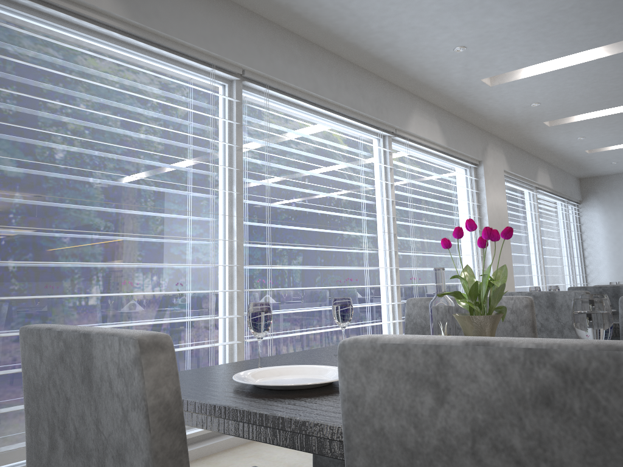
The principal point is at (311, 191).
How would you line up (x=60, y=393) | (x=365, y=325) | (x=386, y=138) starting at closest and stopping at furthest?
(x=60, y=393), (x=365, y=325), (x=386, y=138)

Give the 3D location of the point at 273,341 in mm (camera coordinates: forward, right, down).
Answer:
(3329, -235, 930)

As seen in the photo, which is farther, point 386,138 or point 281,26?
point 386,138

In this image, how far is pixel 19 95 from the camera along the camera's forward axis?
235 centimetres

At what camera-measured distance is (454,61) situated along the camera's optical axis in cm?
420

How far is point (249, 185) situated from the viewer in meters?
3.35

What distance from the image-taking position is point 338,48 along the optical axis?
3899mm

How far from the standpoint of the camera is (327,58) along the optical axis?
3903 mm

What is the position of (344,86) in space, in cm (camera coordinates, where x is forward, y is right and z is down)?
(402, 25, -78)

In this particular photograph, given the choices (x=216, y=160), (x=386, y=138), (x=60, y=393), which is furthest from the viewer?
(x=386, y=138)

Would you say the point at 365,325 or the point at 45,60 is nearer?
the point at 45,60

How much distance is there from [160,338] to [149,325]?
2.28 m

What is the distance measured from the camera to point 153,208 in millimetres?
2790

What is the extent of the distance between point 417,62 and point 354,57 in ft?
1.70

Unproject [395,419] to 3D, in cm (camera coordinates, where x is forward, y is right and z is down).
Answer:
(42, 7, 18)

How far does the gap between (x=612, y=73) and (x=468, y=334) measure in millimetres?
4449

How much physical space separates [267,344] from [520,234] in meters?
4.83

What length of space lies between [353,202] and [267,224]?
3.24ft

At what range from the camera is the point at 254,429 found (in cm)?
81

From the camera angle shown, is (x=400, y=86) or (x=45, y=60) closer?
(x=45, y=60)

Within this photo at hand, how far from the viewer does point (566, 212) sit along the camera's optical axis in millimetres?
8496

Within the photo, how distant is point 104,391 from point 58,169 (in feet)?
6.82

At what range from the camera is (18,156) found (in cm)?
231
